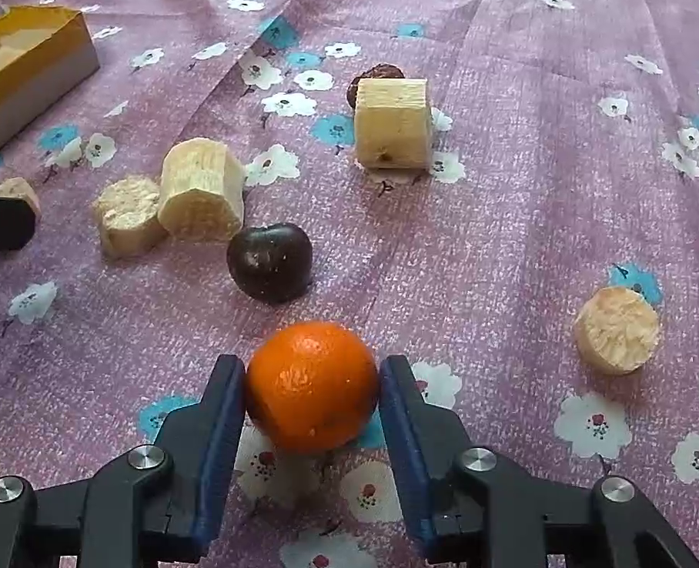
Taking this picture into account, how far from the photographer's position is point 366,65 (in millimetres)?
234

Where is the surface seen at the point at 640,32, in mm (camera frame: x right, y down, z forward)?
(221, -177, 265)

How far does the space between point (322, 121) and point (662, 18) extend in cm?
31.9

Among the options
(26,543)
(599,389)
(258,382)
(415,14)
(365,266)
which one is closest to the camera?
(26,543)

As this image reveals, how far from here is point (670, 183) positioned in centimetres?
18.0

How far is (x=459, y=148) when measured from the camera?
0.645ft

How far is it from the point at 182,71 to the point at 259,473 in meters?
0.197

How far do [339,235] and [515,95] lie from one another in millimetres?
126

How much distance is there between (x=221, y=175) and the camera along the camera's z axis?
0.164 meters

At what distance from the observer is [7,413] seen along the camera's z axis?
5.25 inches

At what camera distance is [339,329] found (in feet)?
0.397

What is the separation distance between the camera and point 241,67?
22.1 centimetres

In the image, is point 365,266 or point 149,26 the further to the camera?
point 149,26

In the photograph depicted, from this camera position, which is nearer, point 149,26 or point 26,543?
point 26,543

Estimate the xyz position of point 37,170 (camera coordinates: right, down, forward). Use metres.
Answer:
(-0.162, -0.057, 0.203)

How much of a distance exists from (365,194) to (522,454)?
4.39 inches

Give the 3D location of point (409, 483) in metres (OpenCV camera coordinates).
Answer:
(0.012, 0.038, 0.083)

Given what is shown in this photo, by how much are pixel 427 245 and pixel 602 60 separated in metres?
0.192

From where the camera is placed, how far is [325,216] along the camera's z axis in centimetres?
17.7

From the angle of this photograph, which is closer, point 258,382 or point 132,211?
point 258,382

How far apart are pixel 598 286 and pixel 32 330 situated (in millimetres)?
212

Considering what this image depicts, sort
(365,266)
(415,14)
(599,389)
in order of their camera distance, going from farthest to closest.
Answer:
(415,14), (365,266), (599,389)

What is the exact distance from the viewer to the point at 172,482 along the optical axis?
74mm
